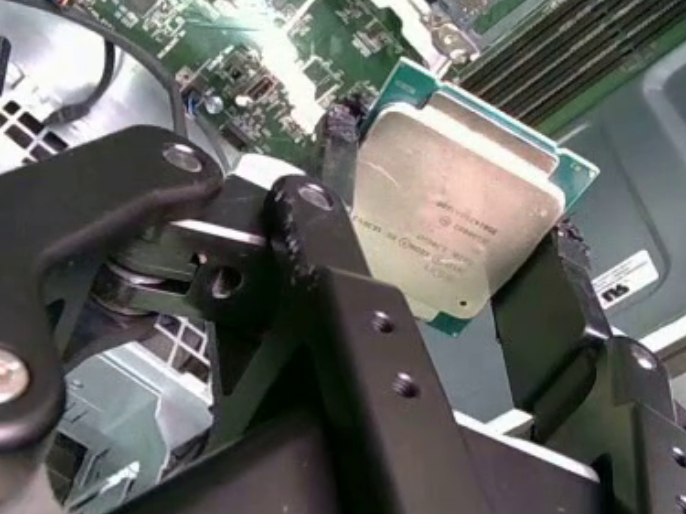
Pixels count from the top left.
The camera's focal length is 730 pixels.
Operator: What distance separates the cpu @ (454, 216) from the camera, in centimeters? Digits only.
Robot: 14.4
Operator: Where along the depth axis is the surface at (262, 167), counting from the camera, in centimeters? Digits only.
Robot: 12.8
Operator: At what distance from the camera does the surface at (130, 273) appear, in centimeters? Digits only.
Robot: 10.6
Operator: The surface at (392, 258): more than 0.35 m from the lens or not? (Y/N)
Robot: N
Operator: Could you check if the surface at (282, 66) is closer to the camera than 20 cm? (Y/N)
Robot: N
